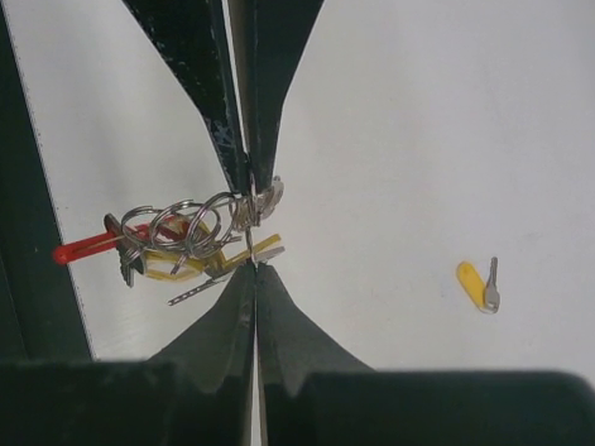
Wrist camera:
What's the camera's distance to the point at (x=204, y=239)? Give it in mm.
160 mm
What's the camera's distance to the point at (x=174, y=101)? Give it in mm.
354 mm
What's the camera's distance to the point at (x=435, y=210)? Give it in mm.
466 mm
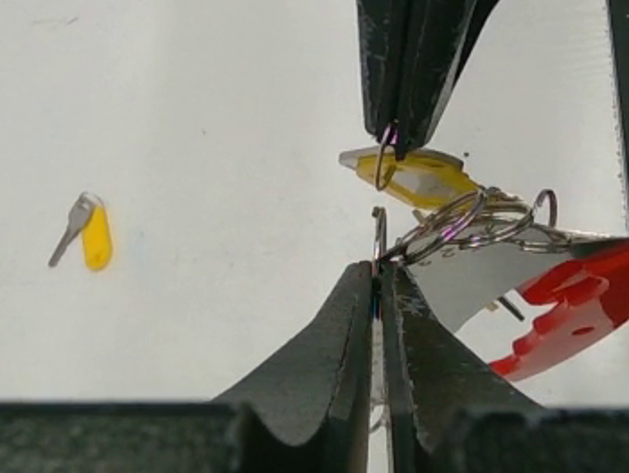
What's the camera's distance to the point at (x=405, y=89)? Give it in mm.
124 mm
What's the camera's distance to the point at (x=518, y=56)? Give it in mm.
368 mm
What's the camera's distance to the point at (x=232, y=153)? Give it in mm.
451 mm
